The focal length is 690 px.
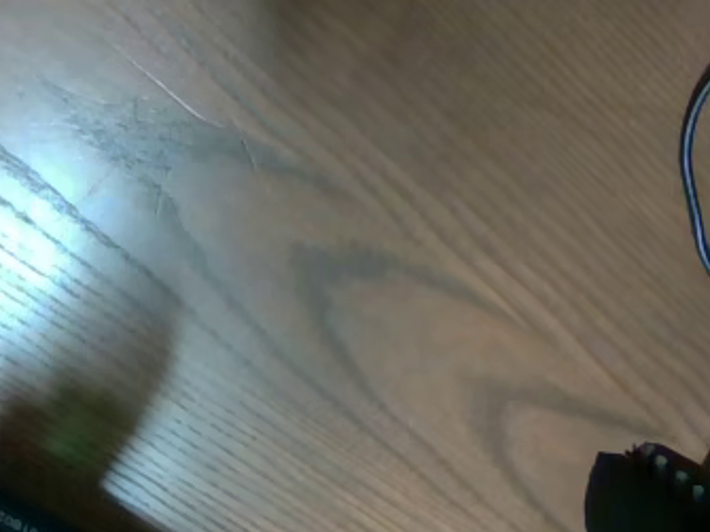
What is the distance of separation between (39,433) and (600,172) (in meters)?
0.28

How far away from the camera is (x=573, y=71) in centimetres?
29.6

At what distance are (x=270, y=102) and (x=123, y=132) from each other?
60 mm

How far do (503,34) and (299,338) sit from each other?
6.11 inches

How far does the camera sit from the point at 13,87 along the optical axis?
0.25 metres

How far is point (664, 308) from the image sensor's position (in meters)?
0.34

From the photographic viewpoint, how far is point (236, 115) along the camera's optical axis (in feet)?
0.90

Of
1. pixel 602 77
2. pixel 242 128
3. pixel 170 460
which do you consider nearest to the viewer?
pixel 242 128

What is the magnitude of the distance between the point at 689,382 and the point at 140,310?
0.27 m

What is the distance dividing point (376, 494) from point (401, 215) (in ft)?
0.47

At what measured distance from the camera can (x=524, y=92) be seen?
29.5 cm

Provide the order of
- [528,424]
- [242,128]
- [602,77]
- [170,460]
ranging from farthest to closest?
[528,424] > [170,460] > [602,77] > [242,128]

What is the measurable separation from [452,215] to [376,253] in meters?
0.04

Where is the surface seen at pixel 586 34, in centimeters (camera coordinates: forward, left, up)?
(29.1, -9.4, 9.5)

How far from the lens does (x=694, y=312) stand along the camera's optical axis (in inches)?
13.68

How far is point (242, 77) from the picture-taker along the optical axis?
0.27 m

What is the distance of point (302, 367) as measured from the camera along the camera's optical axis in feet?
1.04

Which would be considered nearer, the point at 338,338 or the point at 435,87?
the point at 435,87

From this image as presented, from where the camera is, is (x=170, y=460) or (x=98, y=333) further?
(x=170, y=460)

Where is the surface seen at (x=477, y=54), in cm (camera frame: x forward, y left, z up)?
(28.5, -4.9, 8.7)

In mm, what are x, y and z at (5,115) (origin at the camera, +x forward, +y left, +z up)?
(255, 138, 59)

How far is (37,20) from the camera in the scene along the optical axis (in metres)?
0.25

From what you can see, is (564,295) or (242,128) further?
(564,295)
